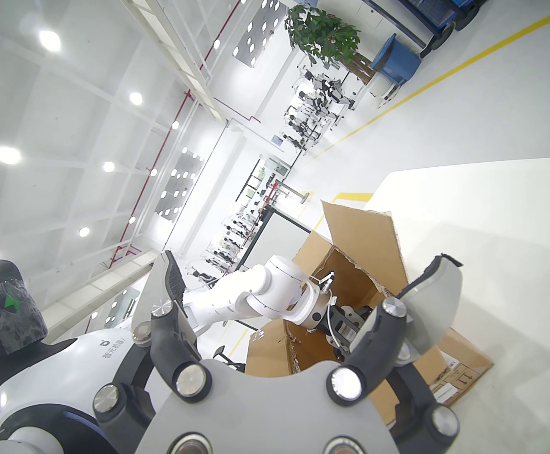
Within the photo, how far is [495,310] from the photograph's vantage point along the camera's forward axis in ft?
0.980

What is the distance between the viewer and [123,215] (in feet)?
13.922

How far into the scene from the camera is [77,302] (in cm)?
334.4

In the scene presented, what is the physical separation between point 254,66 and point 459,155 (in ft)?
16.079

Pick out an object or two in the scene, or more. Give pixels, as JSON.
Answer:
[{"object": "box", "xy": [361, 241]}]

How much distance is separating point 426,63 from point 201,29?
3.487m

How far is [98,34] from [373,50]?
381.3cm

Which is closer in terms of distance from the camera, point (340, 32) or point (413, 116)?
point (413, 116)

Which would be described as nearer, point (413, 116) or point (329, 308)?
point (329, 308)

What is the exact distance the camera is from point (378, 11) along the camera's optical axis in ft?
9.035

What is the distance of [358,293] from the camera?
528mm

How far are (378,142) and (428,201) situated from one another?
247.0 cm

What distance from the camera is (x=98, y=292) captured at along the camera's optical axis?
367.2 cm

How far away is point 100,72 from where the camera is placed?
2.445m

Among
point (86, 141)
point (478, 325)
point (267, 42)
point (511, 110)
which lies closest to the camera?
point (478, 325)

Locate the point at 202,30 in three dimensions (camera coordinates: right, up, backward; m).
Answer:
(-1.410, 3.111, -3.434)

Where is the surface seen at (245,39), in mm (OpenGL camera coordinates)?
(-855, 3757, -4455)

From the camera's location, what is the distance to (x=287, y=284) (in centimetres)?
35.1
